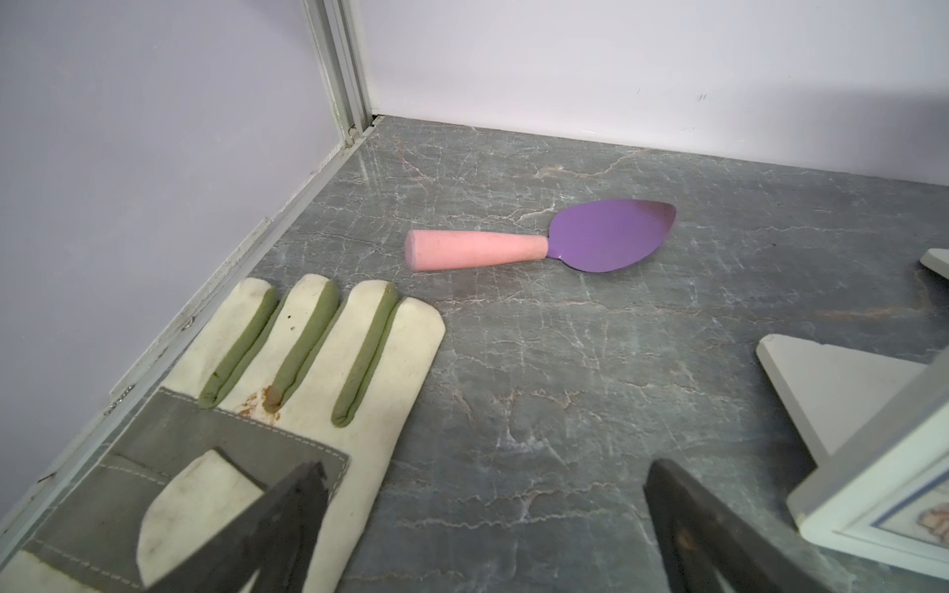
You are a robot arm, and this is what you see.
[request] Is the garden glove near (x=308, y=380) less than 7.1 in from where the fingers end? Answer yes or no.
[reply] yes
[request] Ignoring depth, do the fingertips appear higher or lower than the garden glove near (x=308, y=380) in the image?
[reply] lower
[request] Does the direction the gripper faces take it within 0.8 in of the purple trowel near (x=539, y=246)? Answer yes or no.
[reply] no
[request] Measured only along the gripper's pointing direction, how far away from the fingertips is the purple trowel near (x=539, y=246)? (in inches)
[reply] 7
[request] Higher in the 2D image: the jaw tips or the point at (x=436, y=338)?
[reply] the point at (x=436, y=338)
